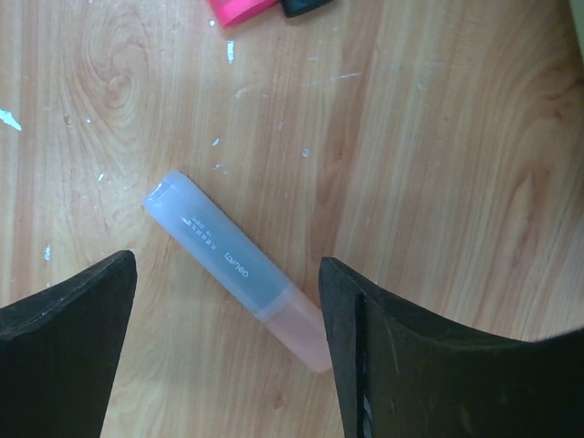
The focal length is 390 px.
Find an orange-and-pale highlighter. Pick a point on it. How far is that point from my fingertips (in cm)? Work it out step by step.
Where the fingertips would meet: at (224, 264), depth ≈ 14.9 cm
Orange-and-pale highlighter: at (178, 204), depth ≈ 16.8 cm
Forward = object depth - fingertip depth = 16.8 - 14.9 = 1.9 cm
Right of the fingertips ≈ -2.1 cm
Down from the fingertips ≈ -2.3 cm
Straight-line distance = √(forward² + right² + down²) = √(1.9² + (-2.1)² + (-2.3)²) = 3.6 cm
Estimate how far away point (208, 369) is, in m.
0.20
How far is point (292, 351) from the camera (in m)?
0.20
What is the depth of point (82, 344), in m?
0.10
